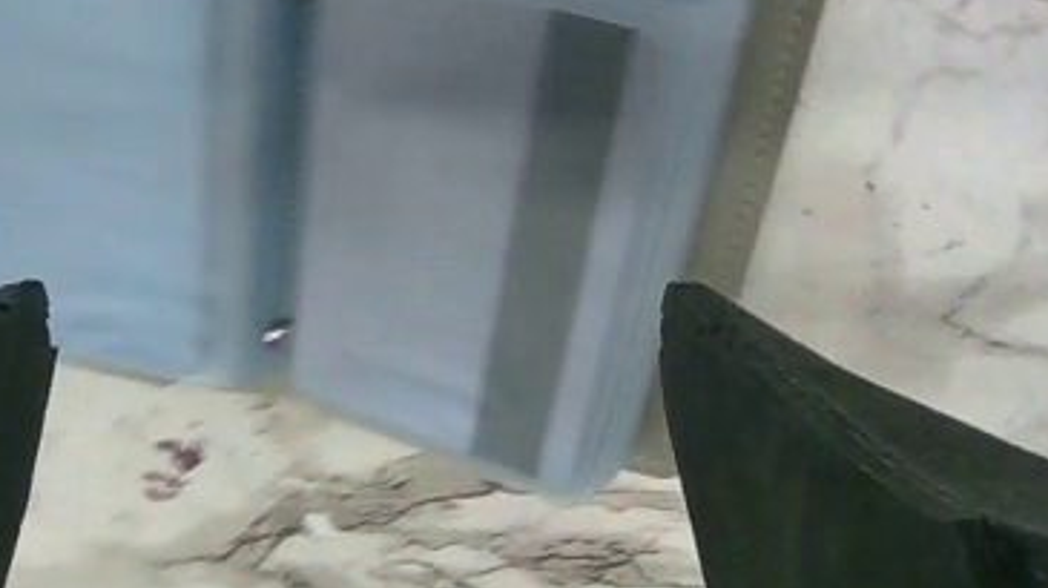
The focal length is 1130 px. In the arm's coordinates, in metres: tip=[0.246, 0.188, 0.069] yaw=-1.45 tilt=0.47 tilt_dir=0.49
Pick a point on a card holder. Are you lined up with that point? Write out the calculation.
Card holder: at (383, 156)
Going straight down, the gripper lands at: (405, 185)
Error right in the picture ≈ -0.004 m
Error up in the picture ≈ 0.005 m
Picture right, in the arm's axes = (cos(yaw), sin(yaw)) = (cos(-1.45), sin(-1.45)) = (0.121, -0.993)
Picture up, in the arm's axes = (-sin(yaw), cos(yaw)) = (0.993, 0.121)
Move = error right * picture right + error up * picture up = -0.004 * (0.121, -0.993) + 0.005 * (0.993, 0.121) = (0.004, 0.005) m
Goal = tip + move = (0.246, 0.188) + (0.004, 0.005) = (0.250, 0.193) m
Distance to move = sqrt(0.004^2 + 0.005^2) = 0.006 m
Lined up (within 0.02 m)? 0.006 < 0.02, so yes
